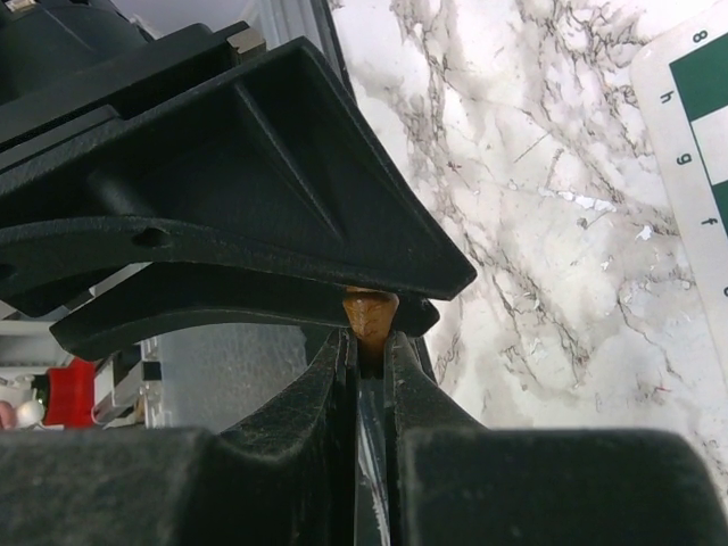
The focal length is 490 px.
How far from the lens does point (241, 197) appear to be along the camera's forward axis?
5.20 inches

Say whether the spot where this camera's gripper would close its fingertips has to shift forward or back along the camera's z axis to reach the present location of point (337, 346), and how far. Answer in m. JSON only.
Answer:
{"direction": "back", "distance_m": 0.025}

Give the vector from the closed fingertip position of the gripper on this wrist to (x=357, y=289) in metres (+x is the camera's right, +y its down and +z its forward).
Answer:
(-0.005, -0.015, -0.008)

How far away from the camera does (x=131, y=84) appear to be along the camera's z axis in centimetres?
12.8

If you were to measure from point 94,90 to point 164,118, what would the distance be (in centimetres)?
2.0

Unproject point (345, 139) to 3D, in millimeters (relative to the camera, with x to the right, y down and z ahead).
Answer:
(-5, -38, 140)

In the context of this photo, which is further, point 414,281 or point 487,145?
point 487,145

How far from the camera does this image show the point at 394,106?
436mm

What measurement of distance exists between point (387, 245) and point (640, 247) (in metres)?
0.198

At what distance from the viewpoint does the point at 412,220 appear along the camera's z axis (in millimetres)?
137

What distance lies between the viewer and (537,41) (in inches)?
13.00

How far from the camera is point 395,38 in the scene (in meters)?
0.444

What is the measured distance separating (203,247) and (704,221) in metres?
0.245

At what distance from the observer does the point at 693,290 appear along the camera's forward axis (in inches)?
9.56

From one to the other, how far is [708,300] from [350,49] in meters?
0.397

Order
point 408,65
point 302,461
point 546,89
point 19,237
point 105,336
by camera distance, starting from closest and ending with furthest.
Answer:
point 302,461 < point 19,237 < point 105,336 < point 546,89 < point 408,65

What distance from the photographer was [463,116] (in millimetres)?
373

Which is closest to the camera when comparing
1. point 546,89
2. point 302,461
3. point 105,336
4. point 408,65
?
point 302,461

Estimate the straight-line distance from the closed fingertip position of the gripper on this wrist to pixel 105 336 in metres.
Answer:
0.085

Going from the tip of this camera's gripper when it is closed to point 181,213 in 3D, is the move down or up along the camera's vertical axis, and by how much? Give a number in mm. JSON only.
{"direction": "up", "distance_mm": 35}

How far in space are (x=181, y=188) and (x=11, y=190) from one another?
3.6 centimetres

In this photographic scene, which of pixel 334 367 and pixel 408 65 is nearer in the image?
pixel 334 367

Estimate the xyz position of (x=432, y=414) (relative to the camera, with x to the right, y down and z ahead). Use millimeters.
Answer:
(11, 23, 81)

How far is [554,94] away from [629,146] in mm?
66

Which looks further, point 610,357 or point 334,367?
point 610,357

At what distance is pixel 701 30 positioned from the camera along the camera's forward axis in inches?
9.89

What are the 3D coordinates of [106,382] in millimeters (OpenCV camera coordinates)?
(-516, 221, 1015)
